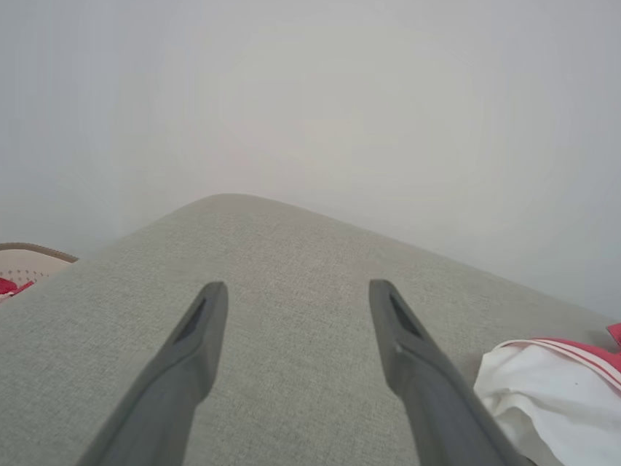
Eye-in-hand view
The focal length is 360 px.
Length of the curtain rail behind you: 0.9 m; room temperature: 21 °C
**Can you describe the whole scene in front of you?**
I see a broad grey surface in front of a plain pale wall, with my two gripper fingers reaching in from the bottom. A bunched piece of white and red fabric lies at the right. At the left edge there is part of a light-coloured container with a brownish rim and something red in it.

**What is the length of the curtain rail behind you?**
The curtain rail behind me is 0.9 m long.

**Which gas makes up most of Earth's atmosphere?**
Nitrogen

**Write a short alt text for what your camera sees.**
Two dark gripper fingers over a plain grey surface, with red and white fabric at the right and a pale wall behind.

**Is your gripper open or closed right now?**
My gripper is open, with a clear gap between its two fingers.

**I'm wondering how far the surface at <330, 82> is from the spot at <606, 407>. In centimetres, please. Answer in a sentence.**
They're about 53.7 cm apart.

